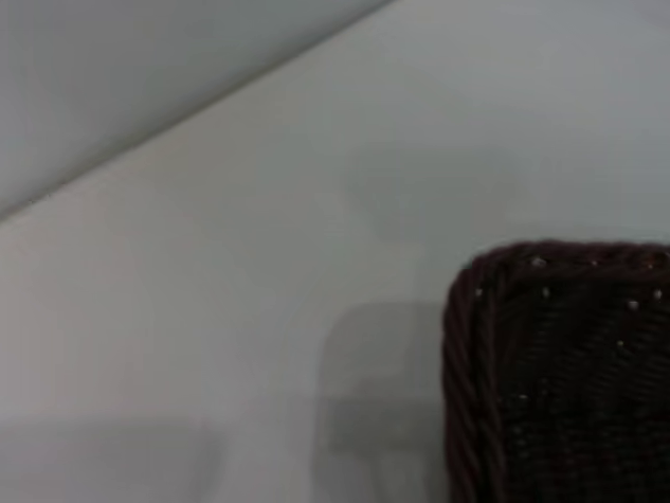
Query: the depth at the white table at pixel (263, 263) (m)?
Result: 0.341 metres
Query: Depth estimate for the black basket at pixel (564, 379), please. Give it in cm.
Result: 29.3 centimetres
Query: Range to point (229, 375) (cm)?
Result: 30.9 centimetres
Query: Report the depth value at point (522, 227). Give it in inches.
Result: 13.9 inches
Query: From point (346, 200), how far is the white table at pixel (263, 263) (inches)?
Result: 2.4 inches
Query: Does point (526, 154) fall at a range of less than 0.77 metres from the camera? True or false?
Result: true
